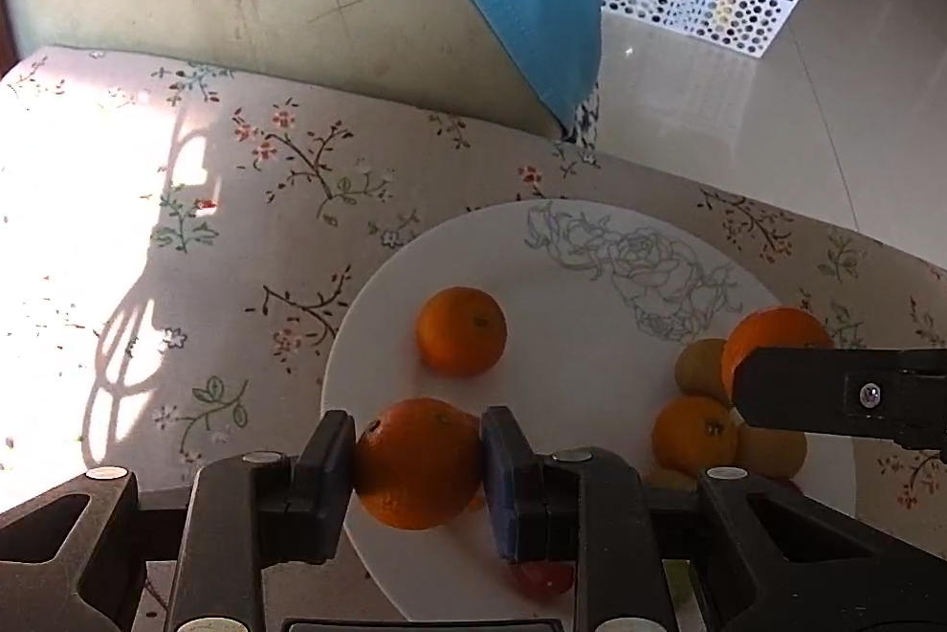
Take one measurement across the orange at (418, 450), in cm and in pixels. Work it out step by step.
Real size ≈ 2.6 cm
Opposite edges: (418, 397), (418, 530)
Apparent size = 530 - 397 = 133 px
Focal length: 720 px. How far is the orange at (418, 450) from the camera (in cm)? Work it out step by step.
Distance = focal length × real size / apparent size = 720 × 2.6 / 133 = 14.1 cm
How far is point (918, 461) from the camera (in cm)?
25.4
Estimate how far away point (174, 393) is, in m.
0.24
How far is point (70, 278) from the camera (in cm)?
26.2
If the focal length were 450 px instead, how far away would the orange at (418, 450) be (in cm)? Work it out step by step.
Distance = focal length × real size / apparent size = 450 × 2.6 / 133 = 8.8 cm
